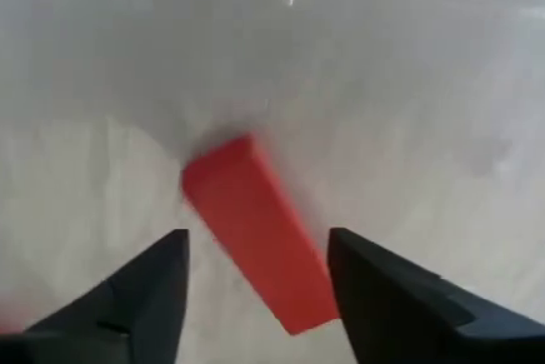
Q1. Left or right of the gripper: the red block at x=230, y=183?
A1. Left

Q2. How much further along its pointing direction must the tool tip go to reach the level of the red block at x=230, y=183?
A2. 2.6 centimeters

